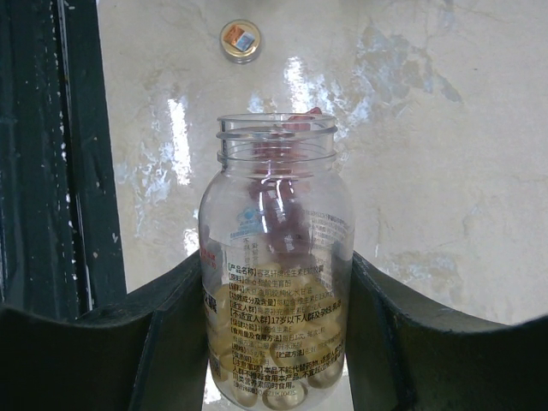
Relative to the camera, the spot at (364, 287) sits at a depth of 9.8 centimetres.
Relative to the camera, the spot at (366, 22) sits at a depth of 33.3 centimetres.
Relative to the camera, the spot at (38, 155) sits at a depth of 30.7 centimetres.
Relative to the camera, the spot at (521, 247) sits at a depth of 30.5 centimetres.
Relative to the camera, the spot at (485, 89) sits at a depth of 32.5 centimetres.
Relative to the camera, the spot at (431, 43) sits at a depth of 33.1 centimetres.
